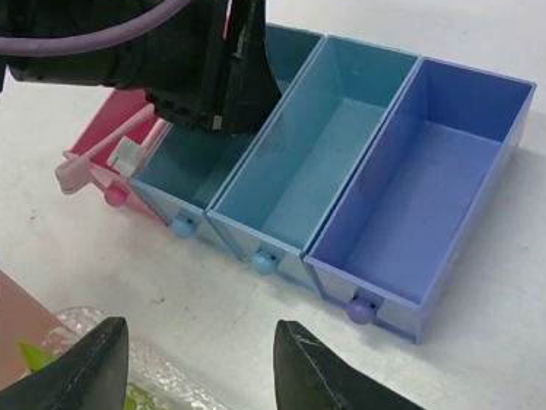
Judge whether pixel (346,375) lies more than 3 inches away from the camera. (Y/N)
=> Y.
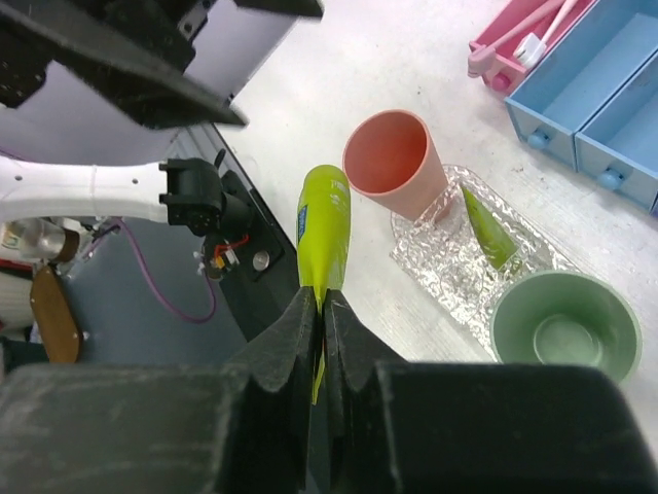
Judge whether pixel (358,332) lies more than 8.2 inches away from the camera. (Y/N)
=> N.
